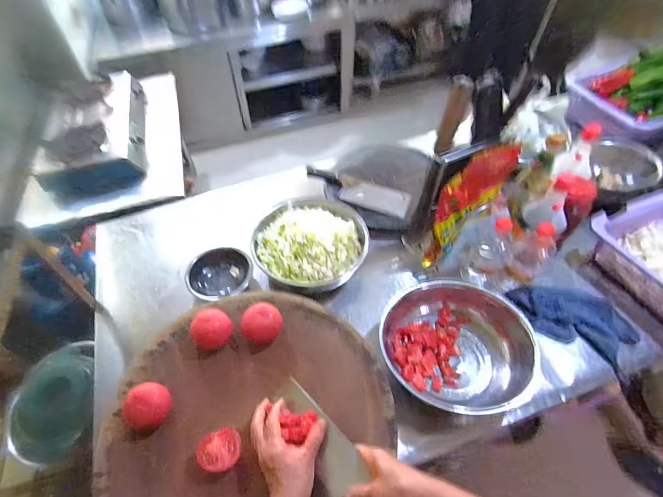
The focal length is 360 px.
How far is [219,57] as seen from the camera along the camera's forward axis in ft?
7.259

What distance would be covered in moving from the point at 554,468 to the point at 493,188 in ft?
4.111

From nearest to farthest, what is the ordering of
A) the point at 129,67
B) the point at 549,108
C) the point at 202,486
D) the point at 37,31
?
the point at 202,486 → the point at 549,108 → the point at 37,31 → the point at 129,67

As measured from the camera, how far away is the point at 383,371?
0.616m

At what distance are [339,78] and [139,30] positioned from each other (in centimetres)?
131.8

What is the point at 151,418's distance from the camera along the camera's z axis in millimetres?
531

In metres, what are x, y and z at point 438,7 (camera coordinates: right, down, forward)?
(0.662, -1.520, 2.472)

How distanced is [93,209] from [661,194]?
1.617m

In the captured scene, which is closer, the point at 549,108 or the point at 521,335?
the point at 521,335

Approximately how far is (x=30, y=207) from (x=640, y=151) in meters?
1.858

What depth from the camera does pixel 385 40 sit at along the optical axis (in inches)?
98.90

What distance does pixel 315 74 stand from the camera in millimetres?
2527

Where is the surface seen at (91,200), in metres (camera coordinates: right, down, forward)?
(-0.865, -0.168, 1.246)

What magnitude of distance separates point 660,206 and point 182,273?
1.046 meters

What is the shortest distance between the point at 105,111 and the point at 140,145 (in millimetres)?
270

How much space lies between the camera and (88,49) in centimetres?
198.1

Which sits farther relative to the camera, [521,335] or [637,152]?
[637,152]

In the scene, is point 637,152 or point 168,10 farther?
point 168,10

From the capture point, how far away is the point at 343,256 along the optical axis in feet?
2.598

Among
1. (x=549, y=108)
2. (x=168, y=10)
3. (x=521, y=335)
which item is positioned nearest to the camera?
(x=521, y=335)

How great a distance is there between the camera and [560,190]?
735 mm

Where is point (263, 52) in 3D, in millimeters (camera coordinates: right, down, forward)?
(-440, -1227, 2337)

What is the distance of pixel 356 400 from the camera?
58.7 centimetres
